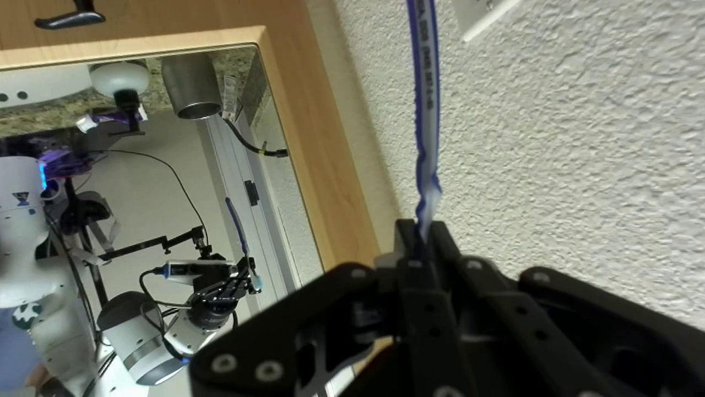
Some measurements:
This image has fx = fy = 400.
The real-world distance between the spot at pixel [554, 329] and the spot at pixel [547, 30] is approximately 9 inches.
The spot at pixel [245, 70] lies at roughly 29 inches from the camera.
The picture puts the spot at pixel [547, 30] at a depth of 10 inches.
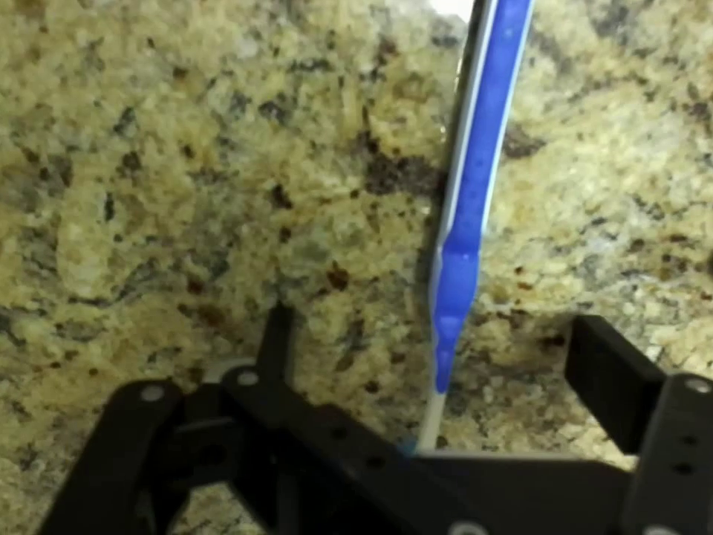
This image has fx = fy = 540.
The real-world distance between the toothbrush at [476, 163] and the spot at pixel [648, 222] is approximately 2 inches.
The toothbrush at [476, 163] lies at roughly 5 inches from the camera.
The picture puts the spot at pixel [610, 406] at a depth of 5 inches.
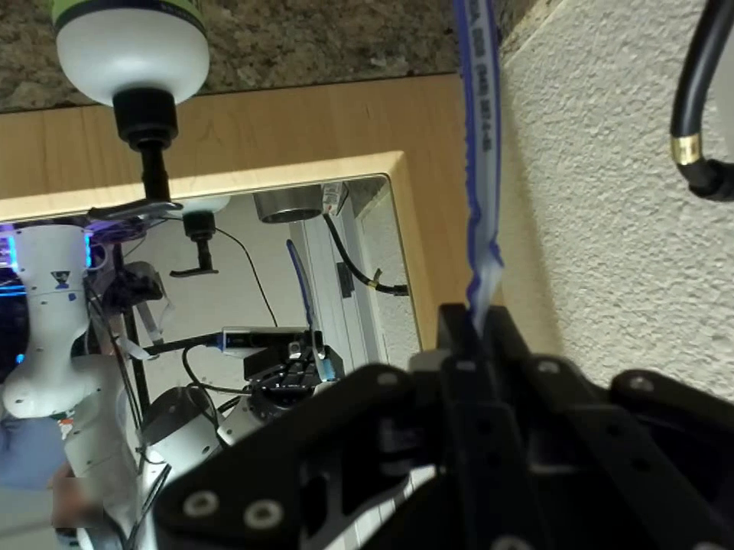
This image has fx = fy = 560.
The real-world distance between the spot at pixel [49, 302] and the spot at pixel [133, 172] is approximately 39 inches.
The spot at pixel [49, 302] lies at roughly 48 inches from the camera.
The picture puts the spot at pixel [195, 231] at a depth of 20 inches.
